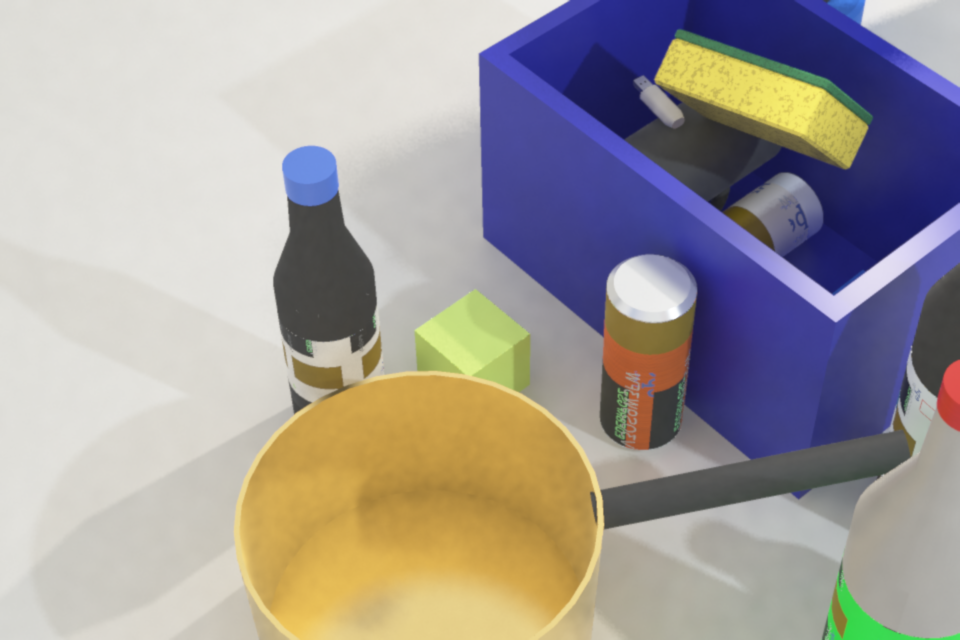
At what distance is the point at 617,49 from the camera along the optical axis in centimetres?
118.8

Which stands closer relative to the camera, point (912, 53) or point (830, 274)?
point (830, 274)

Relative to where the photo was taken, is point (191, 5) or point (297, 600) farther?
point (191, 5)

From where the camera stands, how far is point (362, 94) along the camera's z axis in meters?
1.34

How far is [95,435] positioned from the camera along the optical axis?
1.13m

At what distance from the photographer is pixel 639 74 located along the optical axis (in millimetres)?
1226

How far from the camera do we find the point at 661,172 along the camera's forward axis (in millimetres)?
1036

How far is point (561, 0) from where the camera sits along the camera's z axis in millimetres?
1406

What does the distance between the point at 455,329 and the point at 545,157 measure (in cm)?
12.3

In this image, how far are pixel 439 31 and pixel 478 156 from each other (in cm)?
14.5

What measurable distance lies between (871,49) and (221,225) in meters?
0.47

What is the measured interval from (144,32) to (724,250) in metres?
0.59

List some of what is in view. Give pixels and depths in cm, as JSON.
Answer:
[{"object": "cube", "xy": [475, 343], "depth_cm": 110.7}, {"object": "plug", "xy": [659, 103], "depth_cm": 115.8}]

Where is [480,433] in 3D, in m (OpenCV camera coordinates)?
(0.000, 0.067, 1.041)

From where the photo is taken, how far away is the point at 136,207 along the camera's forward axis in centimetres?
126.4

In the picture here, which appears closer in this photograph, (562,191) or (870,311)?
(870,311)

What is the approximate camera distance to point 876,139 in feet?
3.76

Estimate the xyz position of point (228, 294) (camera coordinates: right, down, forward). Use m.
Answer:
(-0.173, -0.018, 1.207)
